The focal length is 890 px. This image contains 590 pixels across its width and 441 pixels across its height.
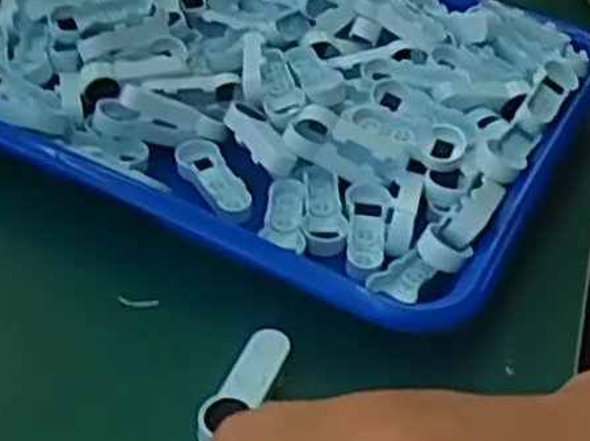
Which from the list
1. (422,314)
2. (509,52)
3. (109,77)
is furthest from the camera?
(509,52)

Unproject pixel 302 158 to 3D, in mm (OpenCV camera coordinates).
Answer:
(3, -26, 379)

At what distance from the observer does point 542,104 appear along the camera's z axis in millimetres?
405

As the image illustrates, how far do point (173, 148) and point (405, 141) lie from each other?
0.330ft

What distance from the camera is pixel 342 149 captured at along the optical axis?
37.4cm

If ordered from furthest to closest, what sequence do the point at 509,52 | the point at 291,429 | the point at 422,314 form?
1. the point at 509,52
2. the point at 422,314
3. the point at 291,429

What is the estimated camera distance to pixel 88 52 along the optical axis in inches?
15.75

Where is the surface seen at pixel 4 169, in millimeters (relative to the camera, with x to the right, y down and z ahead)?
(-121, -21, 370)

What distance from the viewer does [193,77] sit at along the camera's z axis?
15.97 inches

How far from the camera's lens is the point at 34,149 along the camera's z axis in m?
0.354

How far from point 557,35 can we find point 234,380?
27.0 centimetres

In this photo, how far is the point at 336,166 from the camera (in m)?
0.377

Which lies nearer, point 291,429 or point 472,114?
point 291,429

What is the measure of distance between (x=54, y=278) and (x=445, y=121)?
0.587ft

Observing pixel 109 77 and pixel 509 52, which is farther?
pixel 509 52

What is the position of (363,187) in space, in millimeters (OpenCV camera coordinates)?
(29, -14, 377)

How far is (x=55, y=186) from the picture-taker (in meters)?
0.364

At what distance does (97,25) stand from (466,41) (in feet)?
0.584

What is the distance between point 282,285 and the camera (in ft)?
1.044

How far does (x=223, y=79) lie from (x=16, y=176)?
103 millimetres

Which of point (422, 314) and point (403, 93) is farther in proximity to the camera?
point (403, 93)

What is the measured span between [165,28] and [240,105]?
0.220ft

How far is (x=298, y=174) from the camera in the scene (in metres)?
0.385
